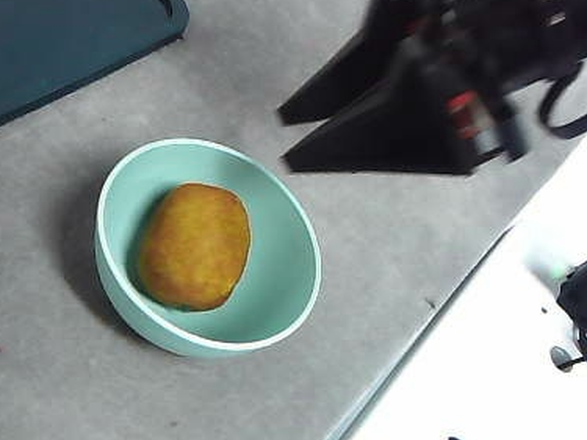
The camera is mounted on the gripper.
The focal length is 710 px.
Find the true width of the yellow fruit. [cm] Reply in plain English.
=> Roughly 5.4 centimetres.
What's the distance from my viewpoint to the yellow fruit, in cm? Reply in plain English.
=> 36.2 centimetres or so.
